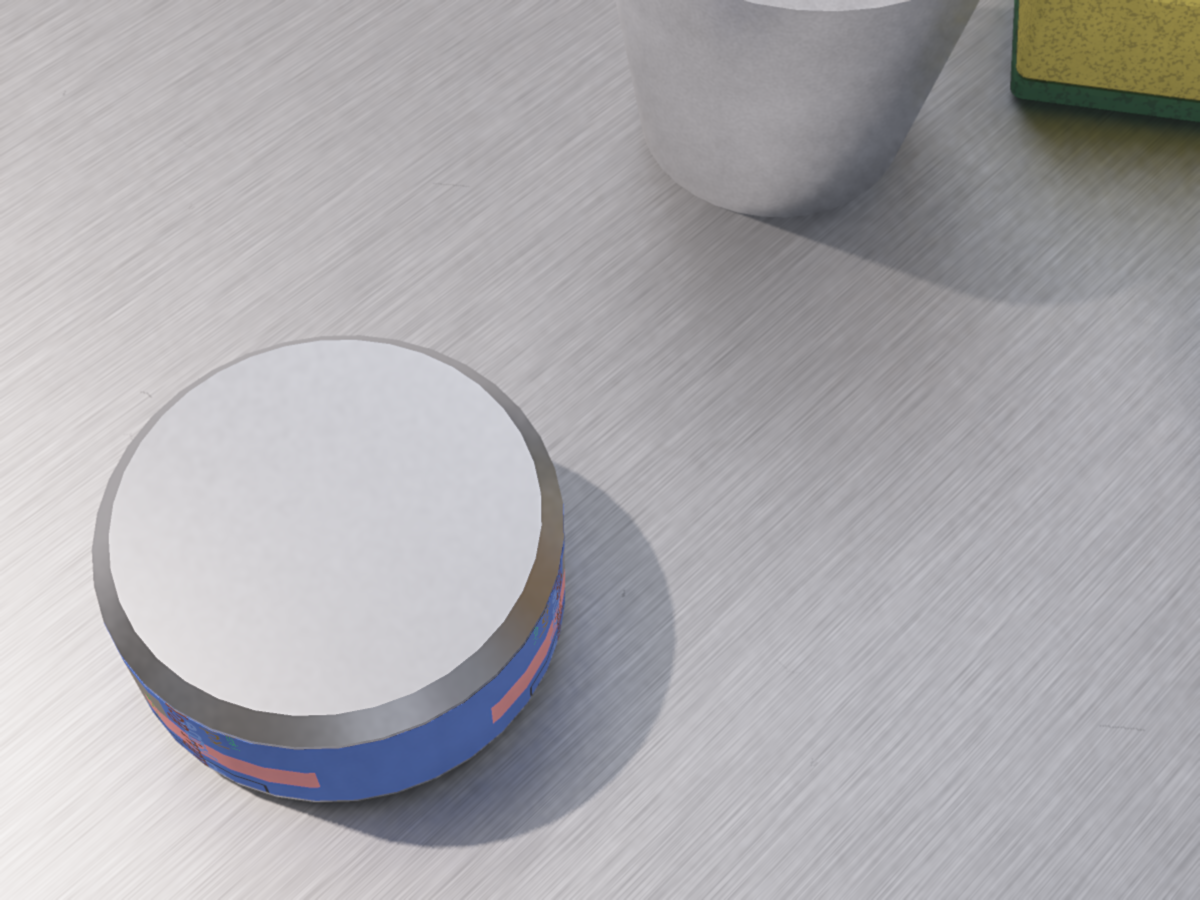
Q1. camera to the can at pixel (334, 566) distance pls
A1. Approximately 284 mm.

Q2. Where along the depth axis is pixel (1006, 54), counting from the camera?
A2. Approximately 401 mm.

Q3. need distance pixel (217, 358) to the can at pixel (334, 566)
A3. Approximately 85 mm.

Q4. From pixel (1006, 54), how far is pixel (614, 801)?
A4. Approximately 216 mm.

